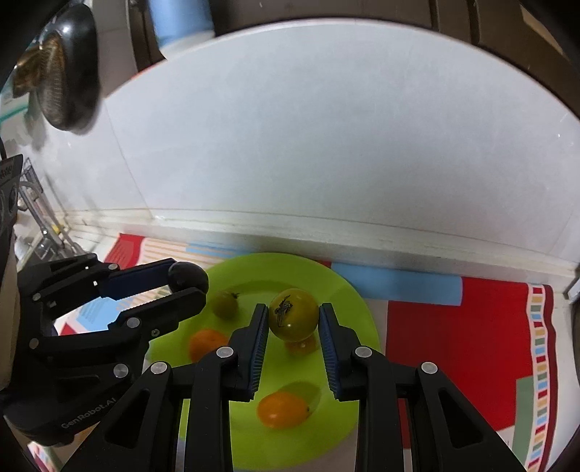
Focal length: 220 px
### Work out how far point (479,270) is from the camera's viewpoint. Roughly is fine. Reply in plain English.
The depth of point (479,270) is 19 cm.

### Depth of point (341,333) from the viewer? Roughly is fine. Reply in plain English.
The image puts point (341,333) at a depth of 9 cm.

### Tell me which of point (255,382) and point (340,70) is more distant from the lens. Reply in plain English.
Of the pair point (255,382) and point (340,70), the one farther out is point (340,70).

